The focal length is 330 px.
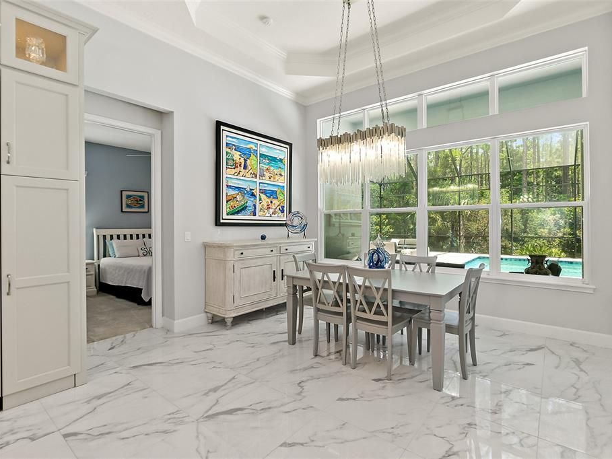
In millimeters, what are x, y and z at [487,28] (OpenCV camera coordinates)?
(2038, -2248, 3556)

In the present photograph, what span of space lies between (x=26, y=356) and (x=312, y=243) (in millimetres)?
3594

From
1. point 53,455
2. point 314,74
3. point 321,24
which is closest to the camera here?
point 53,455

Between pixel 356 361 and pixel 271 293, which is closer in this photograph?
pixel 356 361

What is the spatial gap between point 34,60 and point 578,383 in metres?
4.72

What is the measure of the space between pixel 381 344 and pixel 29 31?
3.89 metres

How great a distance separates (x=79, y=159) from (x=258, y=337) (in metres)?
2.38

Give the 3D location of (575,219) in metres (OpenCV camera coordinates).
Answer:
(2.93, -0.11, 3.41)

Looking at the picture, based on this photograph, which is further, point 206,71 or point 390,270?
point 206,71

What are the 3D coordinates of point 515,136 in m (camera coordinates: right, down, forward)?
(2.46, -1.08, 3.71)

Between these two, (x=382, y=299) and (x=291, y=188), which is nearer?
(x=382, y=299)

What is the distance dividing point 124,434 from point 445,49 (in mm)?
4906

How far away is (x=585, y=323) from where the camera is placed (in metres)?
3.26

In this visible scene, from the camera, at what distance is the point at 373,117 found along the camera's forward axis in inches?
199

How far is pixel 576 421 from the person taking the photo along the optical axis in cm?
198

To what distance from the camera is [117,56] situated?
134 inches

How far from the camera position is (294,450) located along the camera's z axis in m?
1.81

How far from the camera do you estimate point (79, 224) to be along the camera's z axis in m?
2.59

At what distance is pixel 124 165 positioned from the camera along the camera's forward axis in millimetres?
6853

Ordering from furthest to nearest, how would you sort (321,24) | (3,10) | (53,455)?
(321,24), (3,10), (53,455)

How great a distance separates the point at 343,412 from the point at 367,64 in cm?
427

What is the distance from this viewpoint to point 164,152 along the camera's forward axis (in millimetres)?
4010

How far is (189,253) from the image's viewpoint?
13.3 ft
